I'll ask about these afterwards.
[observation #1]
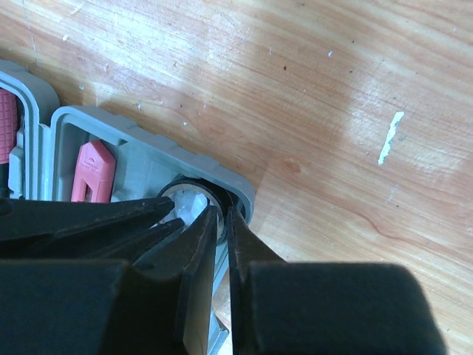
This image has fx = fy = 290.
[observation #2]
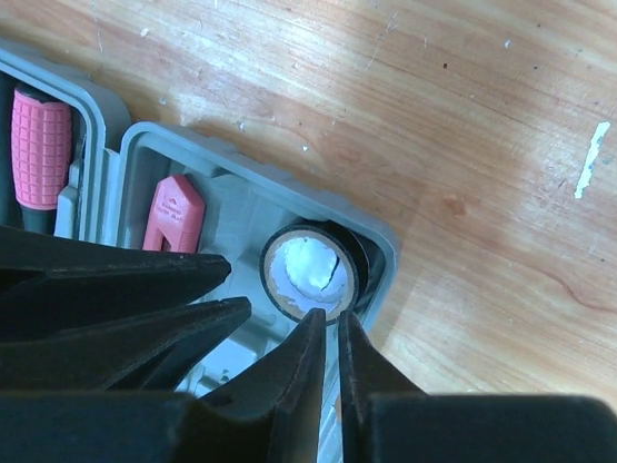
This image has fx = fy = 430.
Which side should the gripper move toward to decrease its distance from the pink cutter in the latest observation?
Left
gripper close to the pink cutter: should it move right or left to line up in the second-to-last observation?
Left
